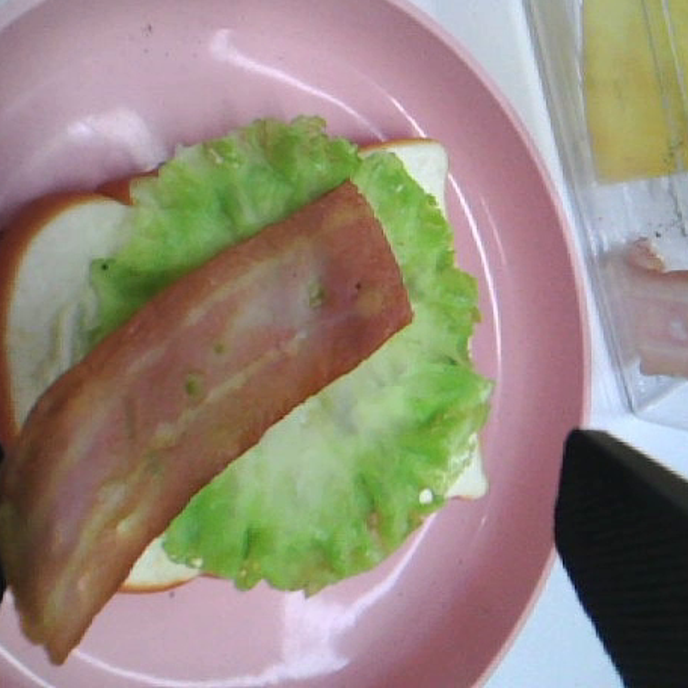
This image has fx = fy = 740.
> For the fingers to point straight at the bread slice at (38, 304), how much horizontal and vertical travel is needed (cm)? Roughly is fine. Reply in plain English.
You point straight at the bread slice at (38, 304) after moving 5 centimetres to the left and 1 centimetre up.
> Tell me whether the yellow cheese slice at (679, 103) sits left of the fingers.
No.
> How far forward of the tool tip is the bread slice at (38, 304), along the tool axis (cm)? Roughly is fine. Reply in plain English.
The bread slice at (38, 304) lies ahead of the gripper tips, along the gripper axis, by 5 centimetres.
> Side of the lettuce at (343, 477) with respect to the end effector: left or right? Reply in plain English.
With the gripper as reference, the lettuce at (343, 477) sits to the right.
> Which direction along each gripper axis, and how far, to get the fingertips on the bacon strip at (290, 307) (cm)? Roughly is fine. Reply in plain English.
Reaching the bacon strip at (290, 307) means the fingers travel 0 centimetres to the right, 1 centimetre up and 6 centimetres forward.
